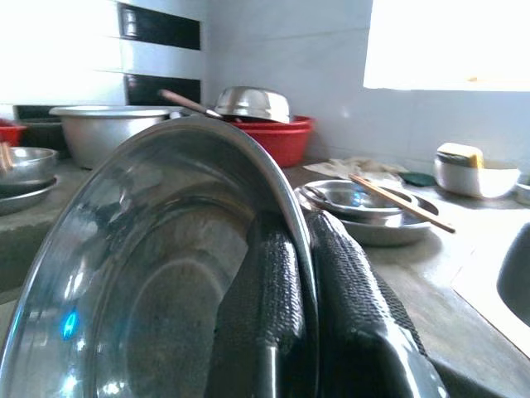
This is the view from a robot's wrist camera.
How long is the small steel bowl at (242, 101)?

17.2 cm.

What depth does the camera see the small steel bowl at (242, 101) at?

79.0 cm.

